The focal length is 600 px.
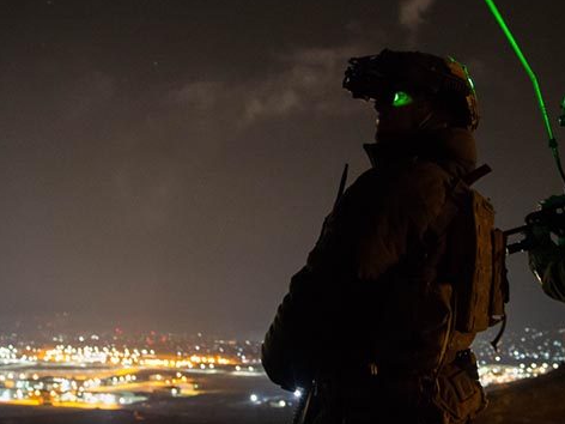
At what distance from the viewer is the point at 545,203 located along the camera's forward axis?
15.7 feet

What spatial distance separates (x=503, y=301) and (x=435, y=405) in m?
0.79

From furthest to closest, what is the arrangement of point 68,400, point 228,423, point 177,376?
point 177,376 > point 68,400 > point 228,423

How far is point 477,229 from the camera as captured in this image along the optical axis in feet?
9.07

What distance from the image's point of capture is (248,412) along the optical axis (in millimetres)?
38178

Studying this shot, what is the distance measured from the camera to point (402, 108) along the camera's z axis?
10.2ft

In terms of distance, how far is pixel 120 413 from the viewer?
32.7 meters

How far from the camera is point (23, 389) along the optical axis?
54722 millimetres

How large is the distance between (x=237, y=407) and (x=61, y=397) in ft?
53.2

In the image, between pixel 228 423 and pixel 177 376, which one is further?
pixel 177 376

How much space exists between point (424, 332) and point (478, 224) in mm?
601

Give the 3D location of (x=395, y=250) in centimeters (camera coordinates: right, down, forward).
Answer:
(51, 17, 266)

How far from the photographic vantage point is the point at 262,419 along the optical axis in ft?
104

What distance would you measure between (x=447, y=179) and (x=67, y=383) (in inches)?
2619

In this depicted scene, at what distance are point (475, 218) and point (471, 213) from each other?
3 cm

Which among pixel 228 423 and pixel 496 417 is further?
pixel 228 423

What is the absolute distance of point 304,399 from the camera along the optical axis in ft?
9.46

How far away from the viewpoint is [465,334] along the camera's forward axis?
2.80 meters

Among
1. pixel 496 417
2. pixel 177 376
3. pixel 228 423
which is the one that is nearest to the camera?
pixel 496 417

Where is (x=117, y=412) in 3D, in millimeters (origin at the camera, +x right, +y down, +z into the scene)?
(-8621, 10608, 33340)

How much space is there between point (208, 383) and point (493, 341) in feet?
221

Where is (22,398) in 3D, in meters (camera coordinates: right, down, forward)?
(-19.06, 13.71, 47.13)

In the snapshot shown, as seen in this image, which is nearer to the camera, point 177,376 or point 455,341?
point 455,341
